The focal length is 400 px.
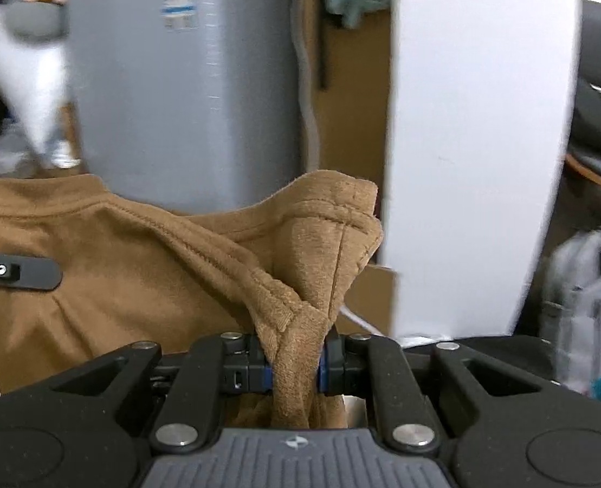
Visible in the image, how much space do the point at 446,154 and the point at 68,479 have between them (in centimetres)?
54.4

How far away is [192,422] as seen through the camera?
0.061m

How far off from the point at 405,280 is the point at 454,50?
357 mm

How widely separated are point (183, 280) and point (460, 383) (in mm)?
106

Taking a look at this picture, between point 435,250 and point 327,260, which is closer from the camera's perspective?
point 327,260

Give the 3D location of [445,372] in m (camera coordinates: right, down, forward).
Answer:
(0.030, 0.027, 0.078)

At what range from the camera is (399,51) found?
1.526ft

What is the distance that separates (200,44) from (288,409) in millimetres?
693

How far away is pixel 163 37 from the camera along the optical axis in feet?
2.131

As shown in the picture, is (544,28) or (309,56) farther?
(309,56)

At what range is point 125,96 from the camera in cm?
75.0

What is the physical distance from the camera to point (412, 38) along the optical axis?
1.478 feet

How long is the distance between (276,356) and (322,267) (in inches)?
1.21

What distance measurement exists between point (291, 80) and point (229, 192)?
330mm

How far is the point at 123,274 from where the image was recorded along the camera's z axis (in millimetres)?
149

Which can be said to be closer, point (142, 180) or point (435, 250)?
point (435, 250)

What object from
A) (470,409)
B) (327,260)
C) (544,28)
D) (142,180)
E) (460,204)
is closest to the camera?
(470,409)

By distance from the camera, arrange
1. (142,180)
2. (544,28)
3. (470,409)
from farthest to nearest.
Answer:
(142,180) → (544,28) → (470,409)

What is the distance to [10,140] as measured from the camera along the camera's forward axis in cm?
81.3

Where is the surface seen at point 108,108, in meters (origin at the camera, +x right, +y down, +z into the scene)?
(-0.429, -0.297, 0.785)

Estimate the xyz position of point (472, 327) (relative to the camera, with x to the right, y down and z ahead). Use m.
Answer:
(0.288, 0.143, 0.625)

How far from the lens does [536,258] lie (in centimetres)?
53.3

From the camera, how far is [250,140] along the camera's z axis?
2.668ft
